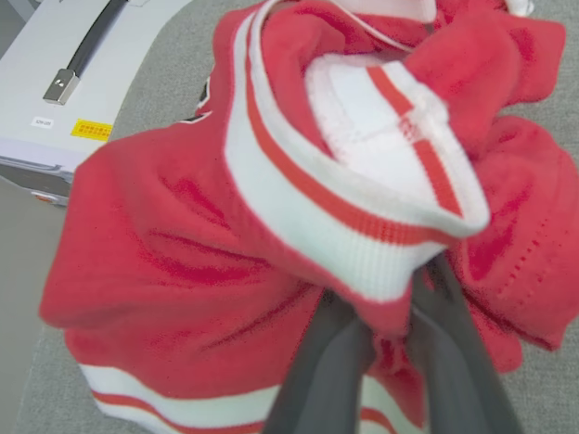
whether the handle near (x=77, y=62) is farther from the viewer than pixel (x=176, y=41)
(Y/N) Answer: Y
From where this photo was taken, how far away is pixel (x=562, y=132)? Give it in mm. Tell me briefly. Answer: Measured from the camera, pixel (x=562, y=132) is 170 millimeters away.
what depth is pixel (x=50, y=64) at
Give it in mm. Tell me briefly. Answer: The camera sees pixel (x=50, y=64) at a depth of 594 millimeters.
From the camera's viewpoint, is pixel (x=126, y=327) closer in than pixel (x=26, y=95)? (Y/N) Answer: Y
Work out which of pixel (x=9, y=223) and pixel (x=203, y=9) is closer to the camera. Tell me briefly. Answer: Depth-wise, of pixel (x=9, y=223) and pixel (x=203, y=9), the nearer is pixel (x=203, y=9).
Between the handle near (x=77, y=62) and pixel (x=203, y=9), what's the distance? Give it in mm. Tell me briefly. Answer: Going straight from the handle near (x=77, y=62) to pixel (x=203, y=9) covers 345 millimeters.
